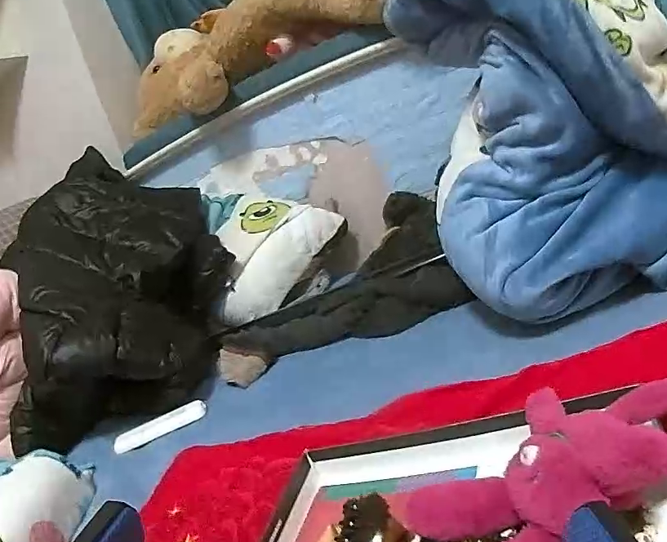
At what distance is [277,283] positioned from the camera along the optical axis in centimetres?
102.0

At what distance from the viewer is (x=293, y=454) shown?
51.2cm

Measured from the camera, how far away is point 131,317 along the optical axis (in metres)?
0.792

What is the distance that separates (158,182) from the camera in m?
1.261

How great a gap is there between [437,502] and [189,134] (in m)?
1.080

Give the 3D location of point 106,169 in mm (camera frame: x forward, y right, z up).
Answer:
(1208, -590, 285)

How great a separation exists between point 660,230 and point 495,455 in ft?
1.196

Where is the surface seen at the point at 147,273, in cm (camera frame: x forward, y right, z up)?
(88.8, -34.4, 0.5)

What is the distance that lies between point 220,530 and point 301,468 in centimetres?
10.6

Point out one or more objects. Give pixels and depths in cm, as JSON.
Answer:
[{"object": "magenta plush bunny", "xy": [553, 483], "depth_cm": 24.3}, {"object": "shallow box", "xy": [291, 499], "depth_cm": 40.9}]

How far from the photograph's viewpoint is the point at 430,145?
104.6 centimetres

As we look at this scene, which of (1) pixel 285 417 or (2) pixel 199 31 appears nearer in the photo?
(1) pixel 285 417

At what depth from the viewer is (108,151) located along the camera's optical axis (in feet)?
4.215

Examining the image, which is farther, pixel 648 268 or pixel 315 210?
pixel 315 210

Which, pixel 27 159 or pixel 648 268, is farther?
pixel 27 159

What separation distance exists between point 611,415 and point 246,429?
19.87 inches

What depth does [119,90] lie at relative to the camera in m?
1.317

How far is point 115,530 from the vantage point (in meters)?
0.090
